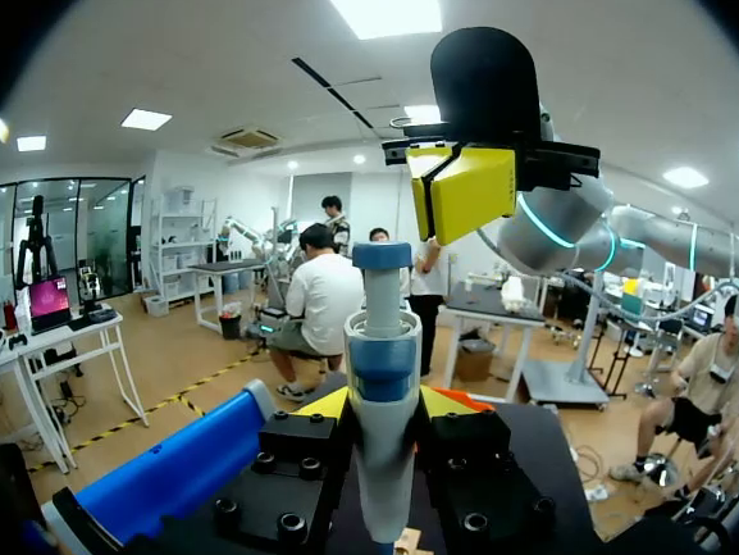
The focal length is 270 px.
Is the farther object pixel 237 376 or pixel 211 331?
pixel 211 331

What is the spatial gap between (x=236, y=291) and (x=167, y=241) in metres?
1.750

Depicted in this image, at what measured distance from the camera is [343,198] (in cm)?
580.5

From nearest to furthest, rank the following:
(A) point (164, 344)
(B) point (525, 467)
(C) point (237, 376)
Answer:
(B) point (525, 467), (C) point (237, 376), (A) point (164, 344)

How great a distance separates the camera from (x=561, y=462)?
38.4 centimetres

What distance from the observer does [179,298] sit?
3.617m

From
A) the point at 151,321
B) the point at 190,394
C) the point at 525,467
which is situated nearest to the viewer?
the point at 525,467

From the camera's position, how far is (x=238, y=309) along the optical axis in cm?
279.6

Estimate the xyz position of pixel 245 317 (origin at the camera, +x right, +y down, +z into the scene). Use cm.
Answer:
(-169.8, 52.8, 341.3)

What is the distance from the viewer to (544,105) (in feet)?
5.912

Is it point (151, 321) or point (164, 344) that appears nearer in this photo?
point (164, 344)

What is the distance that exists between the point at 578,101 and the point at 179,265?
219.52 inches

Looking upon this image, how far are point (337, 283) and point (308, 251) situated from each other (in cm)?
32.2

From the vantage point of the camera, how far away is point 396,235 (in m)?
5.465

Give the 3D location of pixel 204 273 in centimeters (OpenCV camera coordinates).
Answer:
(-186.9, -5.8, 267.1)

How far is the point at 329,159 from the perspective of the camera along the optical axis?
4694 mm

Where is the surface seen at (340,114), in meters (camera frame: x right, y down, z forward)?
(-0.373, -1.963, 2.849)

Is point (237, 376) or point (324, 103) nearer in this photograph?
point (237, 376)

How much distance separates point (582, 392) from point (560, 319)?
282.7 cm

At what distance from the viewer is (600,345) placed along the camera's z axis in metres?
2.820

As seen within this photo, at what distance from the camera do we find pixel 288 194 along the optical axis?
644.0 centimetres

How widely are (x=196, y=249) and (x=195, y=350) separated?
2587mm

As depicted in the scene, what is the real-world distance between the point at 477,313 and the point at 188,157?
5056 millimetres
